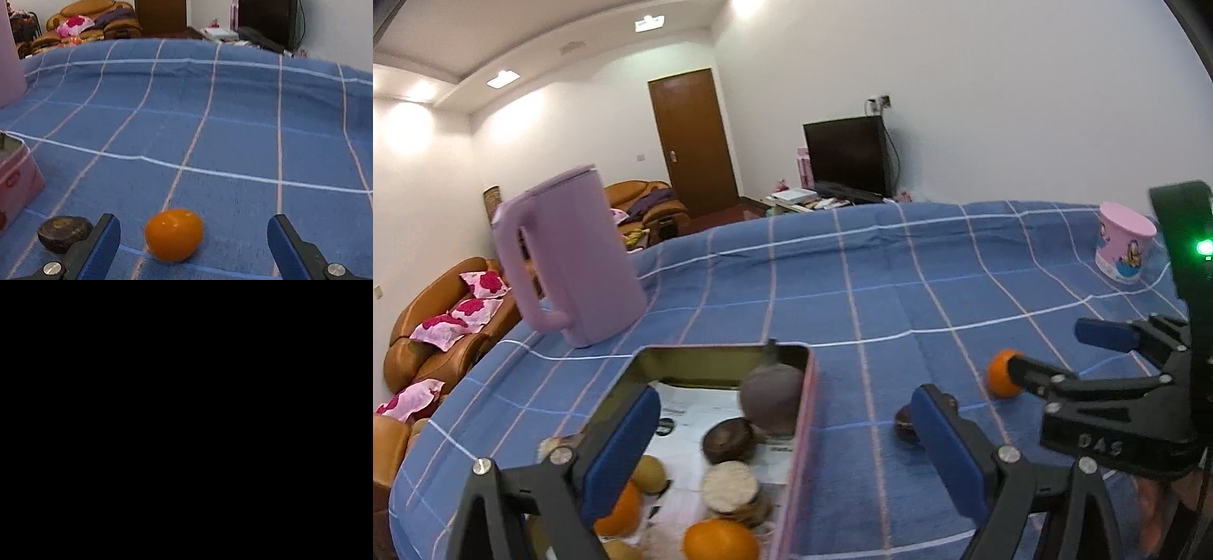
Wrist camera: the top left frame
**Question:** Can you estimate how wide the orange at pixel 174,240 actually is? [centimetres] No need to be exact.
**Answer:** About 4 centimetres, judging by the image.

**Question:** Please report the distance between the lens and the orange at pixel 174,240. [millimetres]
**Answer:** Approximately 144 millimetres.

